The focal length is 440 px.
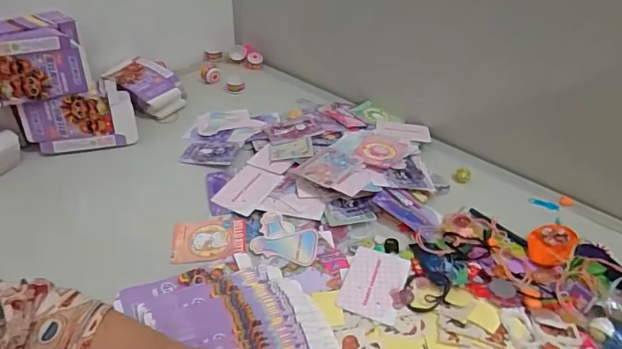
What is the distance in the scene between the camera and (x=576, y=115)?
0.587 metres

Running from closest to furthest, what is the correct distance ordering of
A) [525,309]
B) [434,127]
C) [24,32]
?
1. [525,309]
2. [24,32]
3. [434,127]

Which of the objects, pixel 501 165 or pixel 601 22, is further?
pixel 501 165

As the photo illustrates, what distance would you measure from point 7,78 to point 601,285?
771 mm

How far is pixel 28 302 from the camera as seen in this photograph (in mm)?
314

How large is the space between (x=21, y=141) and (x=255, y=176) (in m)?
0.357

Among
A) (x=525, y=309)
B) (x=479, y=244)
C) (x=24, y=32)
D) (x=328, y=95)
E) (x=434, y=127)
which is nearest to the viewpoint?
(x=525, y=309)

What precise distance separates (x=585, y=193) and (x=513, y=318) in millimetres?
304

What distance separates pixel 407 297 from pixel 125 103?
501mm

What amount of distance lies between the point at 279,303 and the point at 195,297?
80 mm

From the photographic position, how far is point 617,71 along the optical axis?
545mm

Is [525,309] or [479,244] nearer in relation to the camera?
[525,309]

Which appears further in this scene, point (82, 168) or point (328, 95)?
point (328, 95)

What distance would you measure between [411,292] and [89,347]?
1.020 ft

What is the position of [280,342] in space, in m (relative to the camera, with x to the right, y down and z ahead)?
(-0.027, 0.147, 0.397)

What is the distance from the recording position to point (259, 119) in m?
0.764

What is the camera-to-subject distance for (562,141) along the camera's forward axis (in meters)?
0.614

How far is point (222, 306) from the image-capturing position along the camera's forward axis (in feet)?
1.386

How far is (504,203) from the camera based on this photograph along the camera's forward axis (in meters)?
0.636

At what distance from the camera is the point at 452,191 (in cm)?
64.2

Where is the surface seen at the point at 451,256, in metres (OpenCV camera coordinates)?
(0.167, 0.097, 0.526)

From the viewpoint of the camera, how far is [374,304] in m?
0.471

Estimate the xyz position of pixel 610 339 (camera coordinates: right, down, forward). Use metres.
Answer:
(0.301, 0.165, 0.446)
